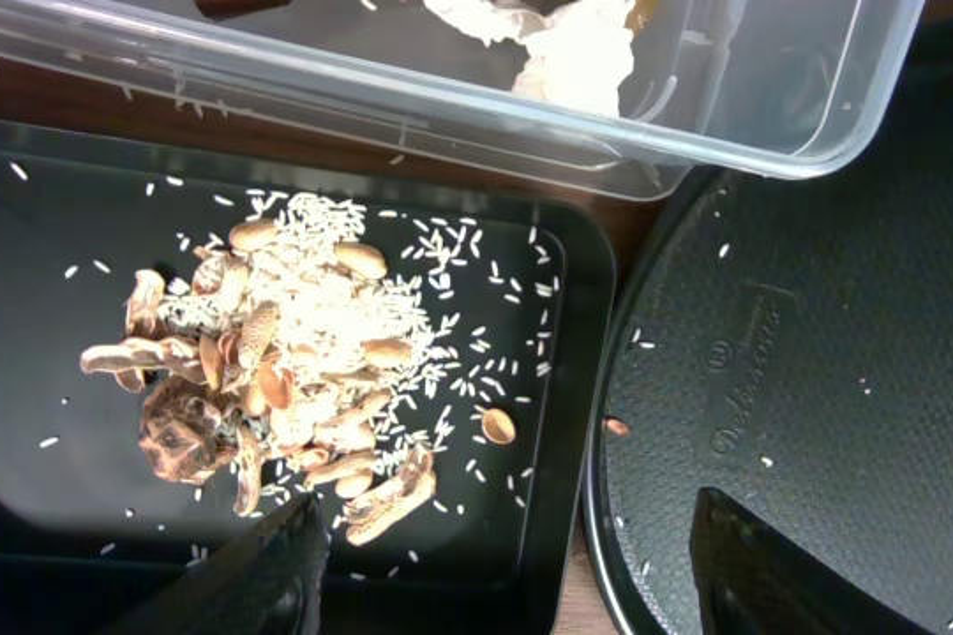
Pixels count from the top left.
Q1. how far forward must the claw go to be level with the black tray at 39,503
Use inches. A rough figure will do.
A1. 4

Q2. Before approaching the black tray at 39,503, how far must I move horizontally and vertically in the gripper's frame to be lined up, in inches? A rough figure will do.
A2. left by 8, then down by 4

